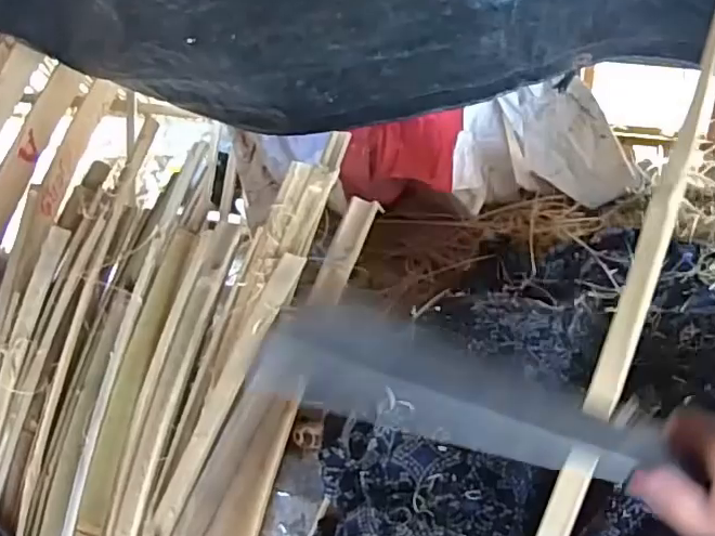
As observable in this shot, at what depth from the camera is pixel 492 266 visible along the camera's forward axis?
3.736ft

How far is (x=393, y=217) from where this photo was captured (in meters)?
1.303

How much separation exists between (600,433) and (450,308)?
1.009ft

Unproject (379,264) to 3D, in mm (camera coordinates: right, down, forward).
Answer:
(42, -7, 1257)

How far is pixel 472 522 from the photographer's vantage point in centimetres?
50.1

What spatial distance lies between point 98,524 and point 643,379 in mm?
601

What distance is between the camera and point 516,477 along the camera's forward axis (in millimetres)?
516

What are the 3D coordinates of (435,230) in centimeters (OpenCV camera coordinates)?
(14.8, -7.1, 126.3)

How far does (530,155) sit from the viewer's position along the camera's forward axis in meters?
1.103

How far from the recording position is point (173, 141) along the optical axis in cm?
155.5

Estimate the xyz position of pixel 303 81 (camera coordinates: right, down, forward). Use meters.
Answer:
(-0.074, -0.229, 0.812)

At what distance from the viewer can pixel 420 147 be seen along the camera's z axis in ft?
3.182

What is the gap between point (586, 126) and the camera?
1.063m

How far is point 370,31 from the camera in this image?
714 millimetres
